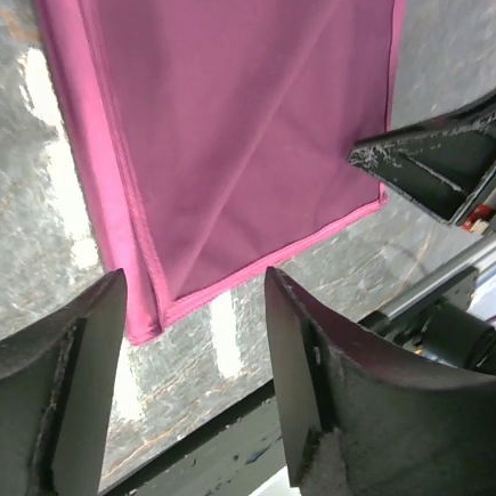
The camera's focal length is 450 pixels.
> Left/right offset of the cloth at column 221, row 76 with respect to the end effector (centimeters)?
1.4 centimetres to the right
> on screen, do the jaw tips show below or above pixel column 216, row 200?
below
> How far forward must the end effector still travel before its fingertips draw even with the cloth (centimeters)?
13.4 centimetres
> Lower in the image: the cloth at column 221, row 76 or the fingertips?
the fingertips
